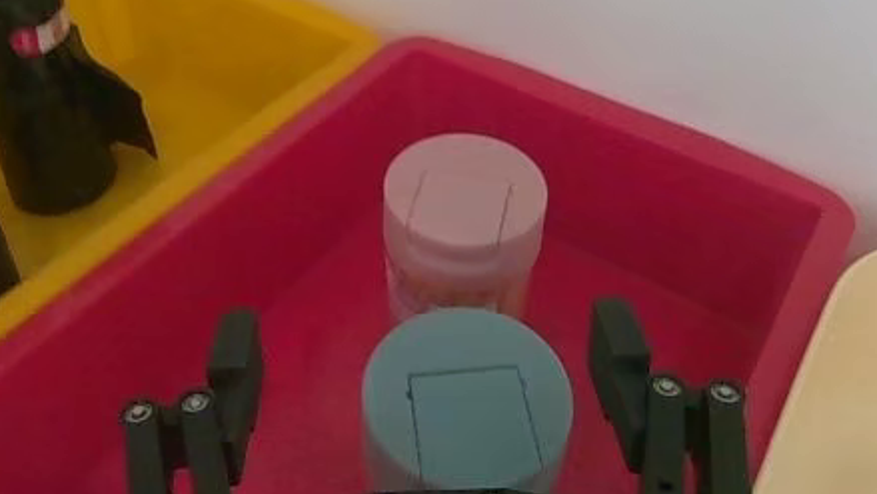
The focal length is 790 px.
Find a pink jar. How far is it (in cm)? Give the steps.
Location: (464, 219)
Edge pixels: (382, 227), (543, 221)
Size in the image = sqrt((543 - 382)^2 + (227 - 221)^2) = 161 px
Actual size: about 4.7 cm
Distance = focal length * actual size / size in the image = 790 * 4.7 / 161 = 23.1 cm
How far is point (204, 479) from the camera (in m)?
0.132
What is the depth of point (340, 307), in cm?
29.7
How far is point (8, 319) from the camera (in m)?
0.212
